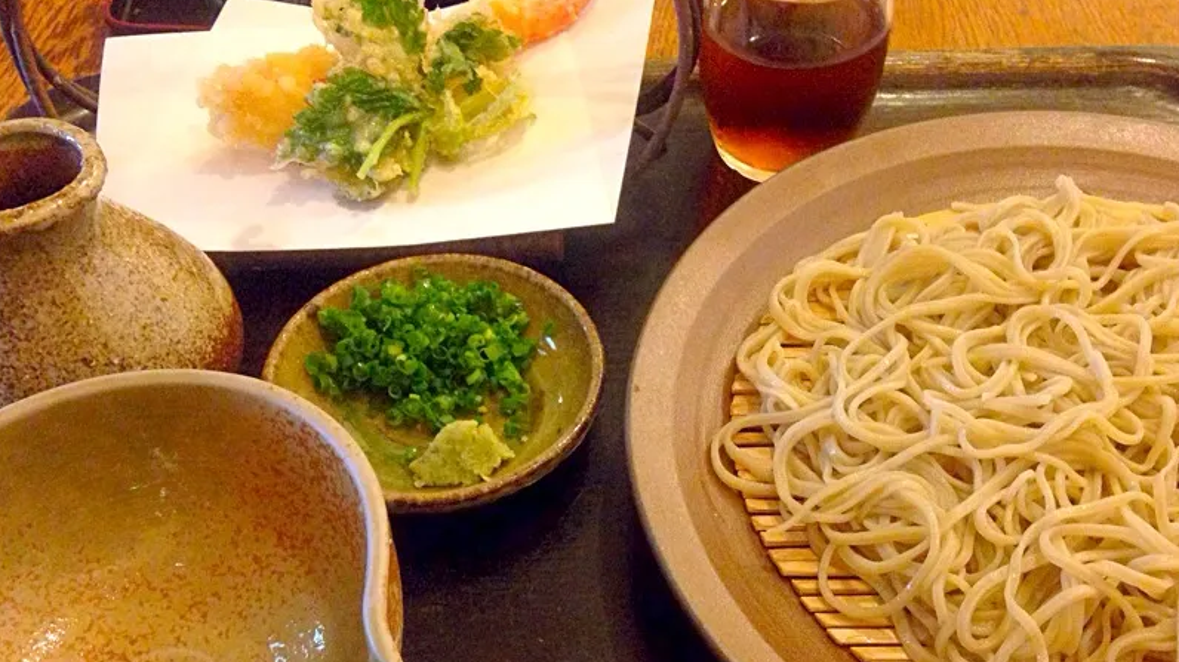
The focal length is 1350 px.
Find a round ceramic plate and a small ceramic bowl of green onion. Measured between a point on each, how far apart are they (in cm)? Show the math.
Round ceramic plate: at (547, 378), depth: about 40.1 cm
Small ceramic bowl of green onion: at (446, 375), depth: about 39.1 cm
Gap across the image: about 2.8 cm
Depth gap = 40.1 - 39.1 = 1.0 cm
Straight-line distance = sqrt(gap across the image^2 + depth gap^2) = sqrt(2.8^2 + 1.0^2) = 3.0 cm
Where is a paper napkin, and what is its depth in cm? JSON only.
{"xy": [310, 211], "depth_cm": 44.3}
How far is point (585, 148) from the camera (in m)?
0.459
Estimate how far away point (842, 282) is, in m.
0.410
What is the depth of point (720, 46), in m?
0.438
